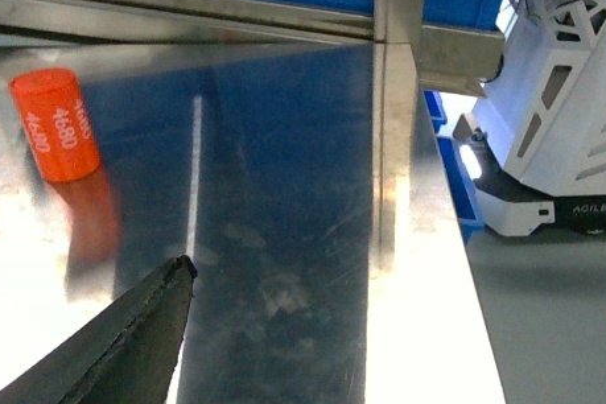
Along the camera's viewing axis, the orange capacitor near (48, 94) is 16 in out.
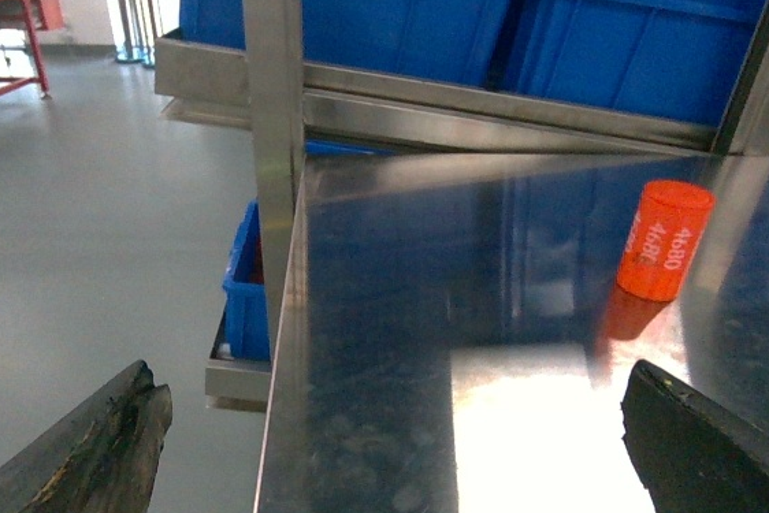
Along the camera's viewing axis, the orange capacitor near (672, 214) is 15 in out.
